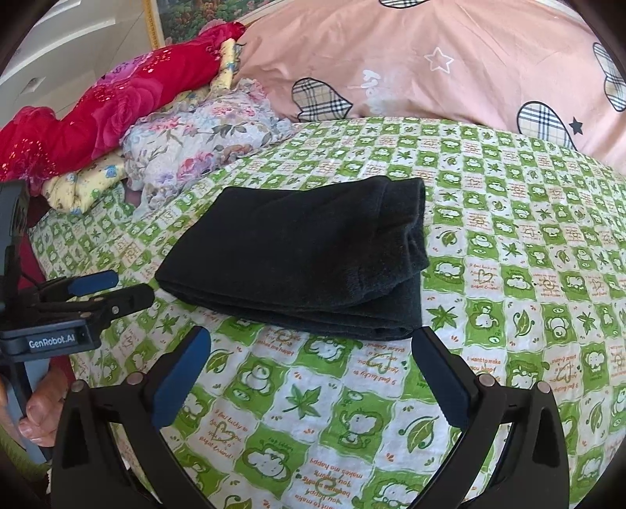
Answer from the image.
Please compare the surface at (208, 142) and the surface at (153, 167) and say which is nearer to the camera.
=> the surface at (153, 167)
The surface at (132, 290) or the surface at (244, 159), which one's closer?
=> the surface at (132, 290)
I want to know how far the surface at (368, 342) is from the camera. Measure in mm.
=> around 162 mm
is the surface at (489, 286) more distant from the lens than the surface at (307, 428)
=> yes
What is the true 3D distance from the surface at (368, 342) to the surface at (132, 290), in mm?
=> around 171 mm
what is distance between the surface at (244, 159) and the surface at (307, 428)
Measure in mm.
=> around 490 mm
